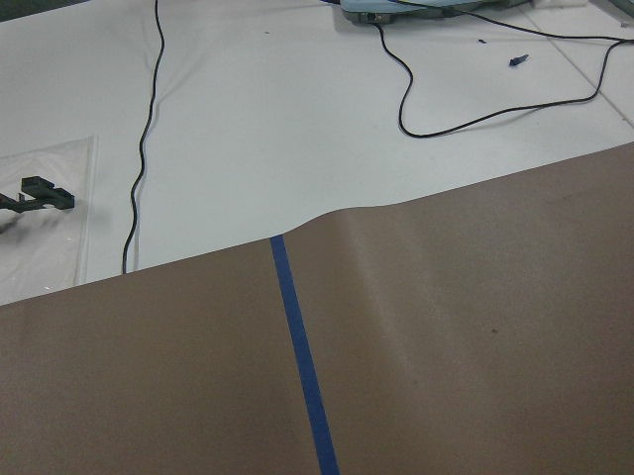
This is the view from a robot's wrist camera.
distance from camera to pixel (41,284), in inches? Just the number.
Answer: 18.8
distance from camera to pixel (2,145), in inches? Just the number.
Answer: 24.2
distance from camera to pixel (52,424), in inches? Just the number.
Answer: 11.5
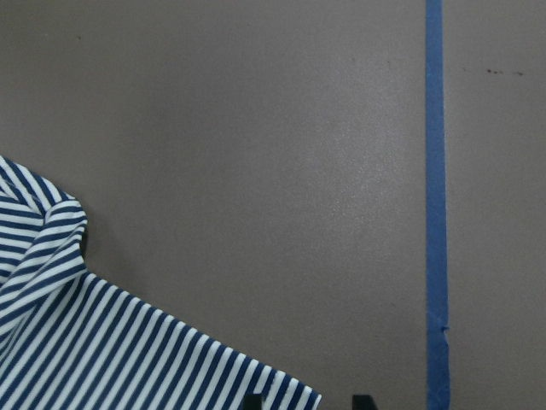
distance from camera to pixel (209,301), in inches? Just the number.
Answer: 7.4
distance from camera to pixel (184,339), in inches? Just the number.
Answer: 7.1
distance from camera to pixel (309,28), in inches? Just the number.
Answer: 9.6
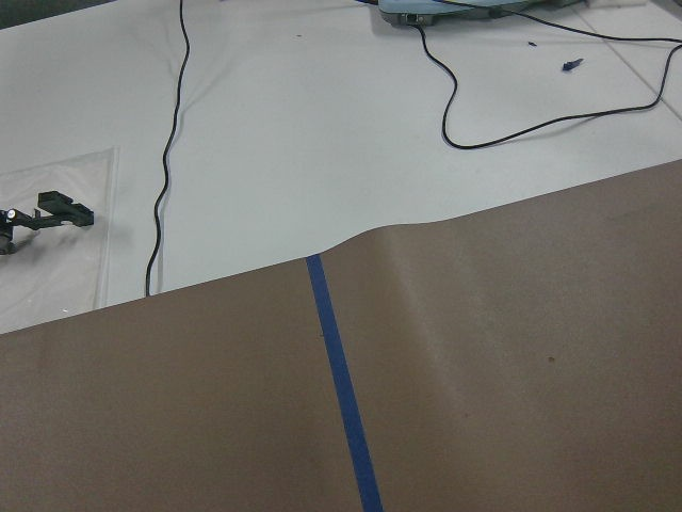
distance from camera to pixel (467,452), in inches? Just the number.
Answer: 10.4
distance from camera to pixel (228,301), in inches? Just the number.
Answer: 13.3
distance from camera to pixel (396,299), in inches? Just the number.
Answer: 12.7
